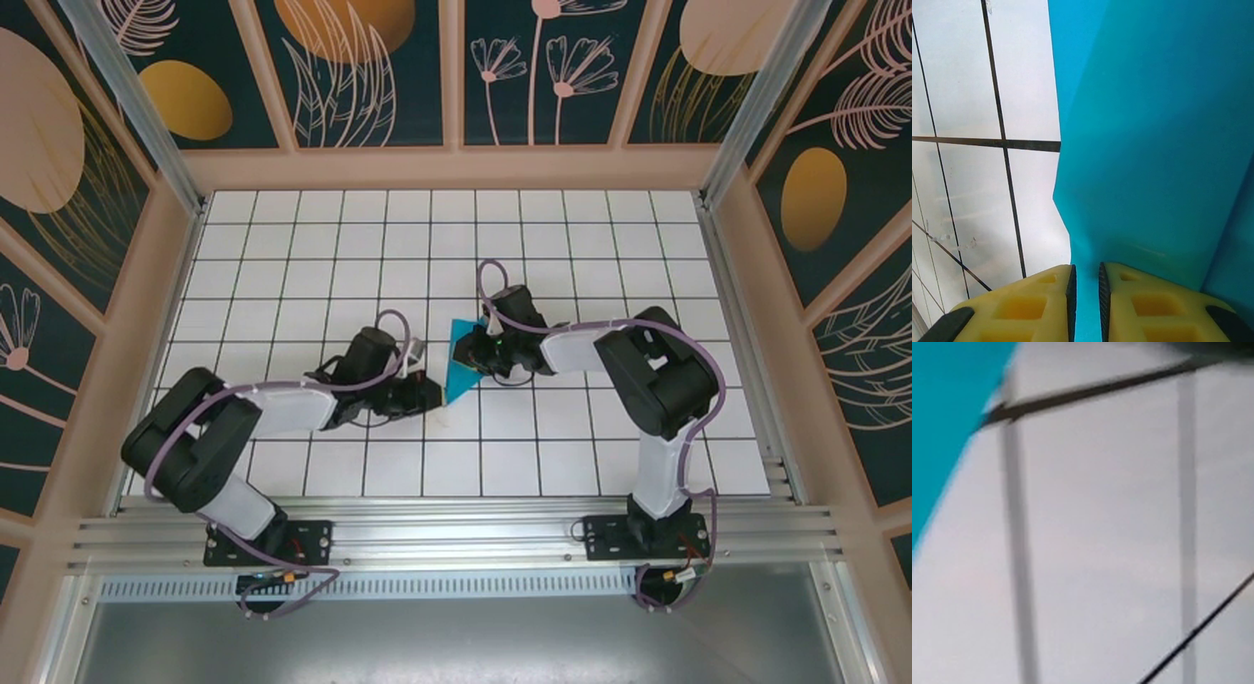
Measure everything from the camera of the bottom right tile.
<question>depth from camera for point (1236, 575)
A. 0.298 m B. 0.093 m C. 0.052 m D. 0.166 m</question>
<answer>A</answer>
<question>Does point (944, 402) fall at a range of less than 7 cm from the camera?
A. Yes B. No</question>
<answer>B</answer>
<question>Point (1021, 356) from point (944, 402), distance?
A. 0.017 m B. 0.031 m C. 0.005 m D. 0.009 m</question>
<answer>B</answer>
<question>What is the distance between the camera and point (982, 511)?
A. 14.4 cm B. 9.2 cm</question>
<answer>A</answer>
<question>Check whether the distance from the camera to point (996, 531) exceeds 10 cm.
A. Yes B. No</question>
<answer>A</answer>
